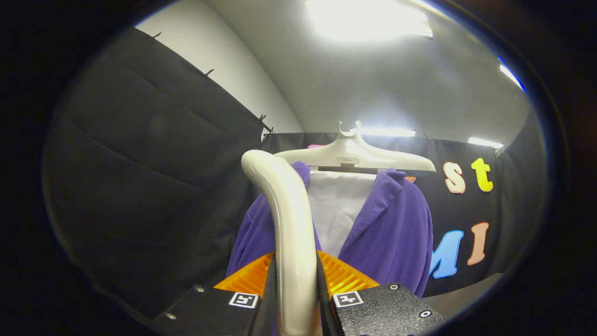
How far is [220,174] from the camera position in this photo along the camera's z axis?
81.1cm

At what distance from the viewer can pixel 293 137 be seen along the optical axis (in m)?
1.15

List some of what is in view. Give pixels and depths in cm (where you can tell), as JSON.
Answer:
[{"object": "cream-white garment steamer", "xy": [291, 228], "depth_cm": 12.0}, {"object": "white hanger", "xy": [355, 153]}, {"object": "purple ribbed jacket", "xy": [394, 233], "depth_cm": 20.0}]

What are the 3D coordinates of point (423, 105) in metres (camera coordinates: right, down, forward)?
(1.803, -1.083, 1.801)

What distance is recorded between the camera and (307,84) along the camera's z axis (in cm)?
210.6

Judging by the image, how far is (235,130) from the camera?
97.0 centimetres

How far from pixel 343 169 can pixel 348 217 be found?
111 mm

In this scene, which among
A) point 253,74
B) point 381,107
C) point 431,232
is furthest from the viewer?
point 381,107

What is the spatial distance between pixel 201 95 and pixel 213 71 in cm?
66.3

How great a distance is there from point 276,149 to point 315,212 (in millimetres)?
901

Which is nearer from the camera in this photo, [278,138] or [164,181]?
[164,181]

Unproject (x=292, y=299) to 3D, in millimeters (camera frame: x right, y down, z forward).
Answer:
(-3, 100, 79)

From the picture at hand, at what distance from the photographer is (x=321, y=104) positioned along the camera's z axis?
251.1 cm

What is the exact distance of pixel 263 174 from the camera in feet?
0.49

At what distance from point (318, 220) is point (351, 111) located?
264.2cm

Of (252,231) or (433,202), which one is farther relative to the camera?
(433,202)

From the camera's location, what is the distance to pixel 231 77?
4.280ft

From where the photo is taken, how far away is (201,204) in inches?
26.78
